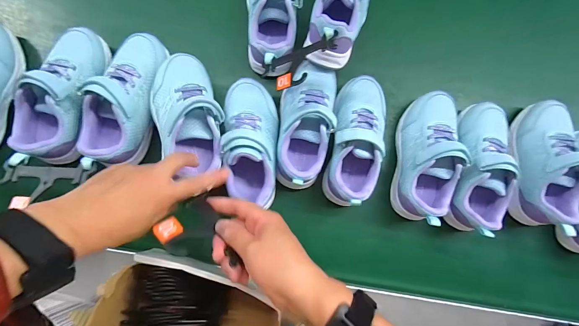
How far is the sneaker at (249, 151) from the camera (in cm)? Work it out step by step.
Edges: (251, 78), (245, 200)
Real size across the view ≈ 16.4 cm
Size in pixels = √((251 - 245)² + (200 - 78)²) = 122 px
Focal length ≈ 290 px
Depth = focal length · real size / size in pixels = 290 · 16.4 / 122 = 39.0 cm
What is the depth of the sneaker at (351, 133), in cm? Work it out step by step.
Edges: (369, 76), (346, 206)
Real size across the view ≈ 18.1 cm
Size in pixels = √((369 - 346)² + (206 - 76)²) = 132 px
Depth = focal length · real size / size in pixels = 290 · 18.1 / 132 = 39.8 cm
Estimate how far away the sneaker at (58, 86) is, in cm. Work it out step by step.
Edges: (80, 27), (38, 158)
Real size across the view ≈ 18.1 cm
Size in pixels = √((80 - 38)² + (158 - 27)²) = 138 px
Depth = focal length · real size / size in pixels = 290 · 18.1 / 138 = 38.0 cm
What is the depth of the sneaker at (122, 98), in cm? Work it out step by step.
Edges: (134, 33), (106, 165)
Real size across the view ≈ 17.8 cm
Size in pixels = √((134 - 106)² + (165 - 33)²) = 135 px
Depth = focal length · real size / size in pixels = 290 · 17.8 / 135 = 38.2 cm
